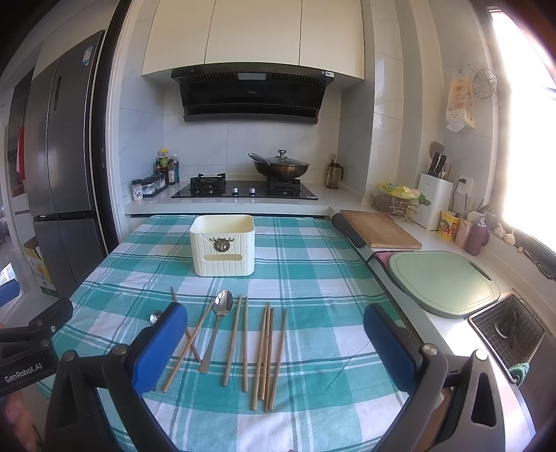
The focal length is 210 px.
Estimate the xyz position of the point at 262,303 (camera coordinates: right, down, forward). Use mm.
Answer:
(-28, 140, 466)

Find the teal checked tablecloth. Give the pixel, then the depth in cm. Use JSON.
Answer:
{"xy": [313, 278], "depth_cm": 56.0}

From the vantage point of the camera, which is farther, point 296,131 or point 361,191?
point 296,131

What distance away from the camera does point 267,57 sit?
80.2 centimetres

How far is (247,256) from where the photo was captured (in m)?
0.53

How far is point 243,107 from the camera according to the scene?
1.13 meters

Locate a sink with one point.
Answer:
(507, 327)

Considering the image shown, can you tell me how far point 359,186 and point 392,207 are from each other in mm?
267

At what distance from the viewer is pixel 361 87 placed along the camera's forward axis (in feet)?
3.06

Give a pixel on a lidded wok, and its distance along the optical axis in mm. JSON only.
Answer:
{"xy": [280, 167], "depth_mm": 1055}

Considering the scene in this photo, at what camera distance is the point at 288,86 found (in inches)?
40.42

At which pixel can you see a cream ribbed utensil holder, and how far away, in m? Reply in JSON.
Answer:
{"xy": [223, 245], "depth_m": 0.501}

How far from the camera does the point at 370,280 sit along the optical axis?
21.83 inches

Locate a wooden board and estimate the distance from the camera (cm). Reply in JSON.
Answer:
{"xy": [381, 229], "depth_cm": 68.9}

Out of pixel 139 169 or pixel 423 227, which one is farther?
pixel 139 169

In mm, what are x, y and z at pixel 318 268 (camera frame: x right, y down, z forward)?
(128, 80, 604)

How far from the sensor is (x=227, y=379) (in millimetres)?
283

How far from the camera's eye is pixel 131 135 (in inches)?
33.05

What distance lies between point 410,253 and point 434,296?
0.675ft

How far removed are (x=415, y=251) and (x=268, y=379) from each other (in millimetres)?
560

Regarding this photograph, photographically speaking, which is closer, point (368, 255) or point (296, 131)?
point (368, 255)

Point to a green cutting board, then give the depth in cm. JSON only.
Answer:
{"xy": [441, 282], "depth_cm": 41.4}

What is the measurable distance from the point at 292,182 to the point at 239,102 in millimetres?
610
